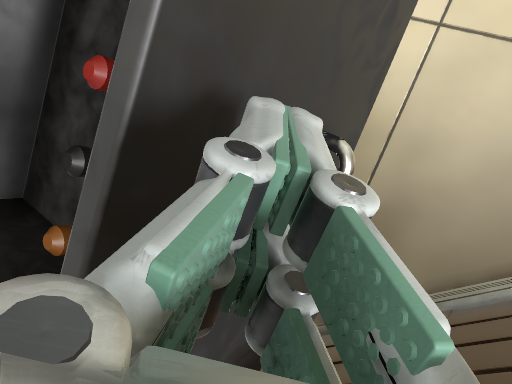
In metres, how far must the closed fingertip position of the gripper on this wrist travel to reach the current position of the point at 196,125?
0.048

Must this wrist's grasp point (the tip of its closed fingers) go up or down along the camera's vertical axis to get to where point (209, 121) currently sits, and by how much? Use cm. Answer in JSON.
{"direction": "up", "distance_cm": 2.9}

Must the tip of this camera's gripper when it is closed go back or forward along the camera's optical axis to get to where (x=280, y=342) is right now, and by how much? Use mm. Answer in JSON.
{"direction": "back", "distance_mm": 34}

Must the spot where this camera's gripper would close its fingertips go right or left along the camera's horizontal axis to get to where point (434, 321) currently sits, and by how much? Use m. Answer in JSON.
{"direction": "right", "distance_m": 0.024}

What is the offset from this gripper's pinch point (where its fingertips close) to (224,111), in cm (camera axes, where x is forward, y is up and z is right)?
(4.1, 3.4, -1.5)

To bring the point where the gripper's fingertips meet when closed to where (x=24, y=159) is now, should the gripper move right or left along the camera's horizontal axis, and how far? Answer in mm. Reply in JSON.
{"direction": "left", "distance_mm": 310}

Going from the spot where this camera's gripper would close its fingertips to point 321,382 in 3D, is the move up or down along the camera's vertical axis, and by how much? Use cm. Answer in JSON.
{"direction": "down", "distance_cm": 3.8}

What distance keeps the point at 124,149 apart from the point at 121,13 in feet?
1.197

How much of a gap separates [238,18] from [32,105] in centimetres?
46.0

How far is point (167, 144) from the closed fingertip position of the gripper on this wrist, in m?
0.045

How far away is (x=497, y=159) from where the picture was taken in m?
0.677

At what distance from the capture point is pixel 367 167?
79.7cm

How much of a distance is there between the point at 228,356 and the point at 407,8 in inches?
10.79

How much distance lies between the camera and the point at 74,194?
0.494 meters

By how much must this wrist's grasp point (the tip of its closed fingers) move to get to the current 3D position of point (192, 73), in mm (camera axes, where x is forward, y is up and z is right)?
(17, 43, -25)

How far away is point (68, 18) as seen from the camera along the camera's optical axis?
491mm

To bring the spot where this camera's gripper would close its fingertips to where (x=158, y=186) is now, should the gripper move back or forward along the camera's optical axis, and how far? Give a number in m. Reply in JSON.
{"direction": "forward", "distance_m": 0.029}

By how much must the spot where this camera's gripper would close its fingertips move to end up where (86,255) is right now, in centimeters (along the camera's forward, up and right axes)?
(1.7, -2.3, -6.3)

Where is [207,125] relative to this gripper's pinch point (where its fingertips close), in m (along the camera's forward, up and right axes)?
(0.036, 0.027, -0.021)

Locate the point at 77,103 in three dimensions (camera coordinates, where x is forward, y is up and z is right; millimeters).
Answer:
(486, 106, -215)
